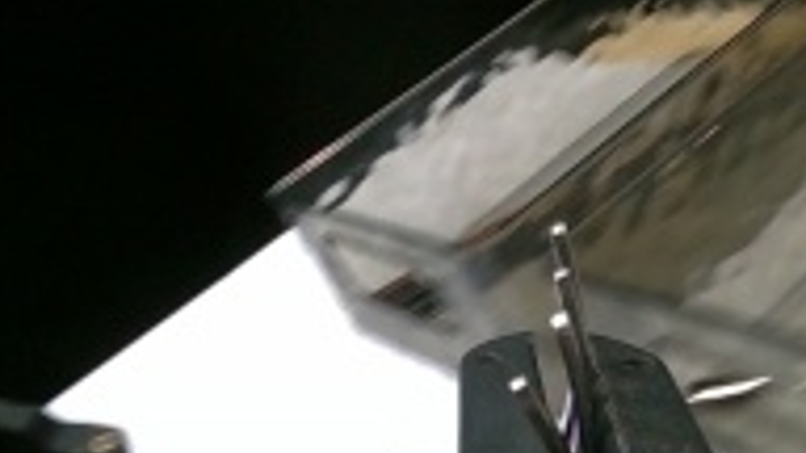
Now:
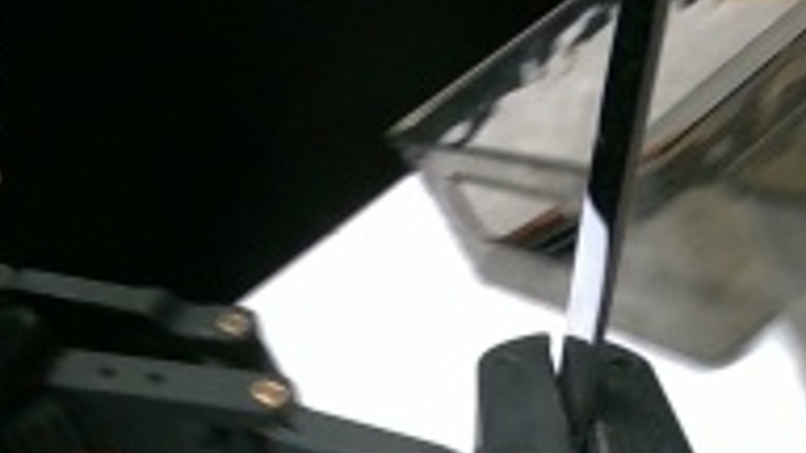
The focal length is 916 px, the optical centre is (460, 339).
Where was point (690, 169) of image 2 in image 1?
[526, 244]
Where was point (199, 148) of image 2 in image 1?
[103, 176]
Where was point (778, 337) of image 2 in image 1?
hidden
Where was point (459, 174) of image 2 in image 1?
[331, 234]
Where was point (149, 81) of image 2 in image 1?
[52, 109]
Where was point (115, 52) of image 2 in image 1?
[17, 79]
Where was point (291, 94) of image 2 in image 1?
[199, 124]
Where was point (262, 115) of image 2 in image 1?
[169, 144]
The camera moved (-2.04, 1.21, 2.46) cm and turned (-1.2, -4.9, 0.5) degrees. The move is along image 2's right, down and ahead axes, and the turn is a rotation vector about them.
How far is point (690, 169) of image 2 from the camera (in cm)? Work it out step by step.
Same point in image 1: (526, 244)
Lens distortion: small
With the camera's turn undone = (526, 244) rotated by (1.2, 4.9, -0.5) degrees = (605, 223)
Shift in x = 605 − 690 = -85 px
Pixels from centre = 605 − 460 = 145 px
Depth = (focal length × move right − pixels from centre × move ahead) / shift = (916 × (-2.04) − 145 × 2.46) / (-85) = (-1868.64 − 356.7) / (-85) = -2225.34 / (-85) = 26.2 cm
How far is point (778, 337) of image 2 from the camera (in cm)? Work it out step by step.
Same point in image 1: hidden, so can't triangulate
Depth ≈ 28.5 cm
